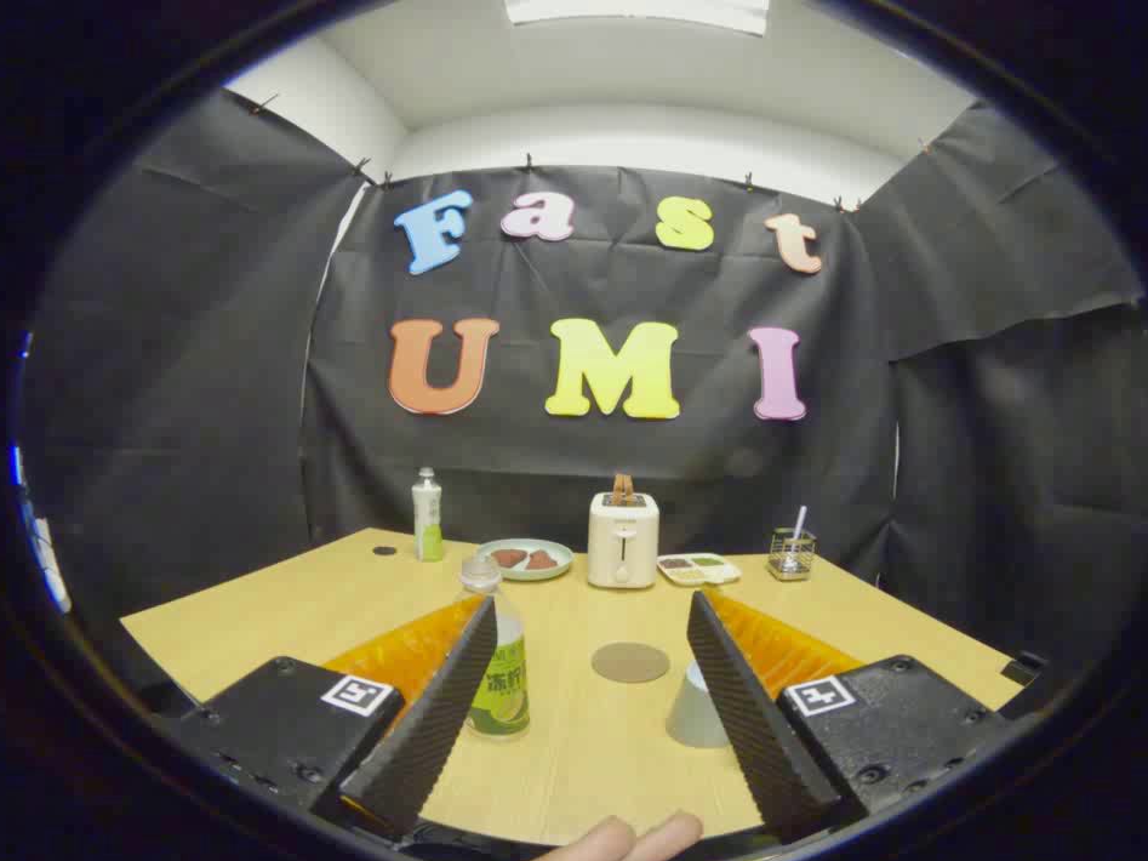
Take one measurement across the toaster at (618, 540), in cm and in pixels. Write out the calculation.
Real size ≈ 11.8 cm
Edge pixels: (589, 539), (658, 542)
Size in pixels = sqrt((658 - 589)^2 + (542 - 539)^2) = 69 px
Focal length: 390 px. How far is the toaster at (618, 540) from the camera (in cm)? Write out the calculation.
Depth = focal length * real size / size in pixels = 390 * 11.8 / 69 = 66.7 cm
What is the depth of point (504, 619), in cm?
23.7
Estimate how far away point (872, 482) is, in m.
0.93
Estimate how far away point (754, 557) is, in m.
0.82
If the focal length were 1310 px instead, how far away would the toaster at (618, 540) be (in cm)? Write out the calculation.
Depth = focal length * real size / size in pixels = 1310 * 11.8 / 69 = 224.0 cm
